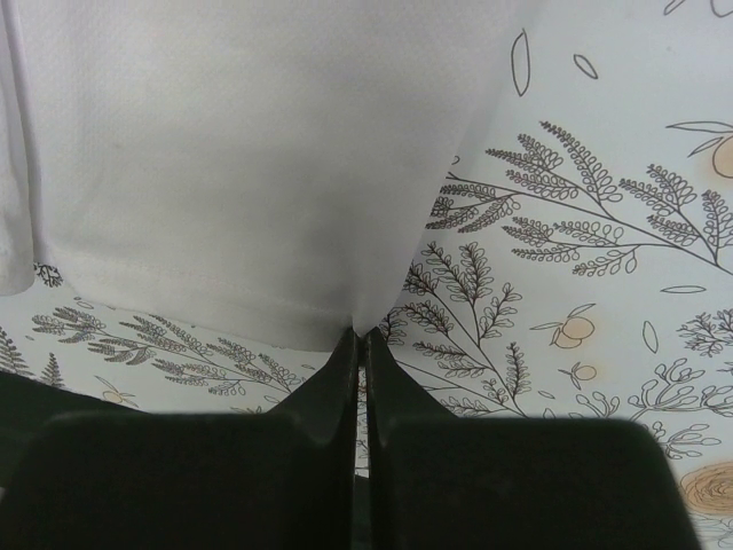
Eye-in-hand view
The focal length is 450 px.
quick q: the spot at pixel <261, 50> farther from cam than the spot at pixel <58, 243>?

No

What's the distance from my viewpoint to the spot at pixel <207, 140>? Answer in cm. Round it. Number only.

12

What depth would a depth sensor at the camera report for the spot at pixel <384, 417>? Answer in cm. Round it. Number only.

8

